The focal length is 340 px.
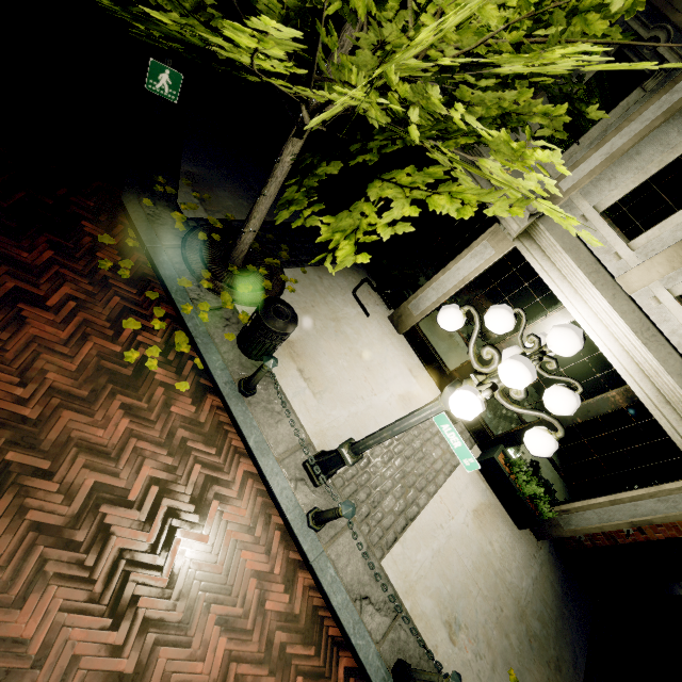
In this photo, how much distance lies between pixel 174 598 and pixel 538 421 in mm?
6289

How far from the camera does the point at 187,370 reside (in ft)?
15.4

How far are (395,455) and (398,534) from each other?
121cm

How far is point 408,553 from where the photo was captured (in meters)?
5.01

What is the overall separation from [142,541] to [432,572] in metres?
3.98

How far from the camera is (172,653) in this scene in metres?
3.18

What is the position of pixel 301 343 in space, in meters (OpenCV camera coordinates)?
(-0.70, 0.05, 5.97)

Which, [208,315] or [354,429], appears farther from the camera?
[354,429]

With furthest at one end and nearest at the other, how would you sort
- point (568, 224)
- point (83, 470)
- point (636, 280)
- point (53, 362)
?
point (636, 280), point (53, 362), point (83, 470), point (568, 224)

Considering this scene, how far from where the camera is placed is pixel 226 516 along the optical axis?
4.03 m

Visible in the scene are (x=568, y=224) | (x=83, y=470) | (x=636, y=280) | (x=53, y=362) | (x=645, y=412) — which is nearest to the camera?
(x=568, y=224)

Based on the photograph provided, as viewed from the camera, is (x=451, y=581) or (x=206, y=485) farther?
(x=451, y=581)

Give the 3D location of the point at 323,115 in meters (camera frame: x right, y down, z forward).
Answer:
(-0.12, -1.57, 2.38)

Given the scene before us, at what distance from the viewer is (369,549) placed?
4.69 m

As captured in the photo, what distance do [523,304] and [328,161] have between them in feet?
19.3

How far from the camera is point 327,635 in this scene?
3988mm

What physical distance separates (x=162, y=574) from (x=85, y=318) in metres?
3.12

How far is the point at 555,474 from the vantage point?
6.52 m

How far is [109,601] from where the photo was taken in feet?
10.3

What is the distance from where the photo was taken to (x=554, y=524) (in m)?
6.55

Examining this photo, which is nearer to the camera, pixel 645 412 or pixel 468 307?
pixel 468 307

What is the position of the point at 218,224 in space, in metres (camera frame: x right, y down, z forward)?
(-2.26, -2.16, 6.30)

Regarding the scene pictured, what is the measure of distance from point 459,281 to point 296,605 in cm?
579
